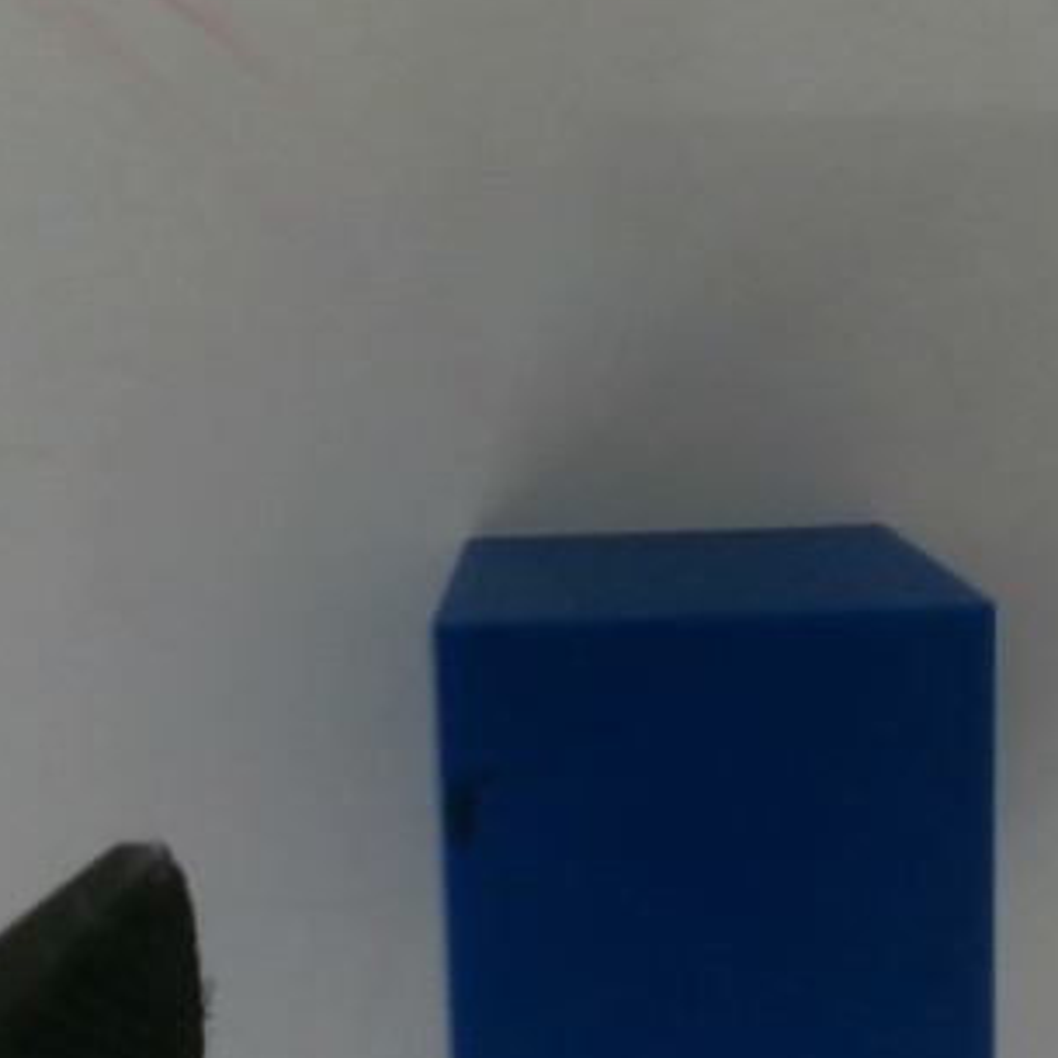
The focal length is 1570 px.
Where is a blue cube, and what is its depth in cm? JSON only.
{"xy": [719, 685], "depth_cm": 13.9}
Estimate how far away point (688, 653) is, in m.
0.139
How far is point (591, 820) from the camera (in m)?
0.141
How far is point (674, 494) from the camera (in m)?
0.187
